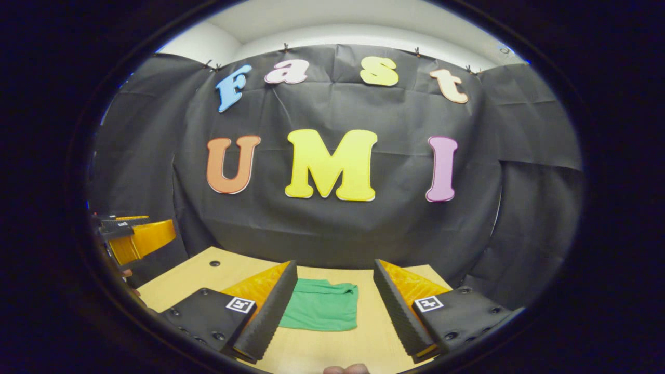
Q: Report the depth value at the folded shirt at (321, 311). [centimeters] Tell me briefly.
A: The camera sees the folded shirt at (321, 311) at a depth of 37.5 centimeters.
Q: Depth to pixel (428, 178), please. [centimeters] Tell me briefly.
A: Looking through the camera, pixel (428, 178) is about 59.2 centimeters away.
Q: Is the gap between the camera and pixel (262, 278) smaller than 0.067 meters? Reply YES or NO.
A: NO
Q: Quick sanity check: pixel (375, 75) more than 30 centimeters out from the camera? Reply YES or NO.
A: YES
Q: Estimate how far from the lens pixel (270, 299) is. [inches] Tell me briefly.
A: From the lens, pixel (270, 299) is about 3.0 inches away.
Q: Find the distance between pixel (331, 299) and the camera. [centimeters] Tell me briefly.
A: Looking through the camera, pixel (331, 299) is about 44.1 centimeters away.
